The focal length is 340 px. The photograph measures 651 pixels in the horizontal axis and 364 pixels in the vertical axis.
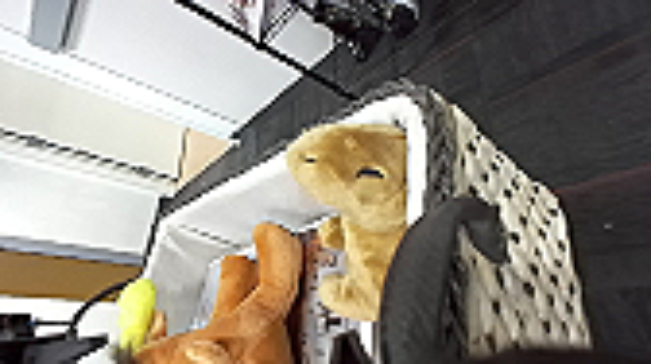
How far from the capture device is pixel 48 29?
63.89 inches

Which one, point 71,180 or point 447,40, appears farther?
point 71,180

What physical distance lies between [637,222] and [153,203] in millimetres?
3727

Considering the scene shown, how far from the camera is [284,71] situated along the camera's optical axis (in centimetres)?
191.2

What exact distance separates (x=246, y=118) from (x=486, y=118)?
1.595 meters

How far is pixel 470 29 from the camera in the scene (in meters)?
1.201

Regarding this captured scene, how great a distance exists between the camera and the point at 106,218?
3261 millimetres

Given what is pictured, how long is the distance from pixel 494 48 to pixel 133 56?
5.687 feet

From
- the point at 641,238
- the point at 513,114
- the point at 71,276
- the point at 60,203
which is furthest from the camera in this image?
the point at 60,203

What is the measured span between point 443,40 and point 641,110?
0.687m

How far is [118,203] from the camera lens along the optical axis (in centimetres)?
334.2

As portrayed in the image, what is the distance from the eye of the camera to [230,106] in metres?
2.176

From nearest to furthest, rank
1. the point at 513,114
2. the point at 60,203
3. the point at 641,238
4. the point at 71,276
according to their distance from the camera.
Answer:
the point at 641,238, the point at 513,114, the point at 71,276, the point at 60,203

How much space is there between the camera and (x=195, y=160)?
3.385 m

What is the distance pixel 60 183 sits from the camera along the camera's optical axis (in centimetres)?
303.3

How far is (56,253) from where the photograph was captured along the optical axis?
1419mm

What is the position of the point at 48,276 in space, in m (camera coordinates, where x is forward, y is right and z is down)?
(1.412, -1.126, 0.387)

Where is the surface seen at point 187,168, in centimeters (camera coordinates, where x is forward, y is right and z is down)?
(350.7, -133.0, -17.1)

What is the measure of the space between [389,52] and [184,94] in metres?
1.277

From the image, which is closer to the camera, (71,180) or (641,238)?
(641,238)

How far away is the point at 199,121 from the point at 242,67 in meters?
0.597

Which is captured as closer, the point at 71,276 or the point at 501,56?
the point at 501,56

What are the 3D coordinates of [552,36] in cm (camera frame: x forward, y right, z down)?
(97.5, 68.6, -43.1)
